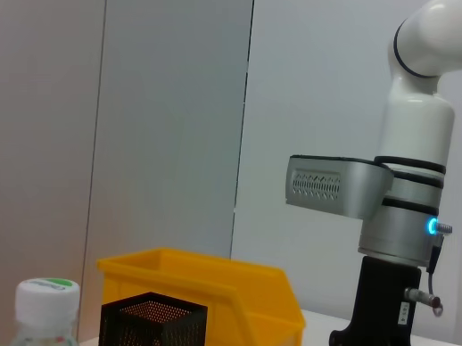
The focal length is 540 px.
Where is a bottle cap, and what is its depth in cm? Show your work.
Location: (46, 300)
Edge pixels: (15, 303), (78, 303)
Span in the image = 78 - 15 = 63 px
Physical span ~ 3.1 cm
Depth = focal length * physical span / span in the image = 540 * 3.1 / 63 = 26.6 cm
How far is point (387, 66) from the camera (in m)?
0.928
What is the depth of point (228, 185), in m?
1.015
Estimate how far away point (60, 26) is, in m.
0.628
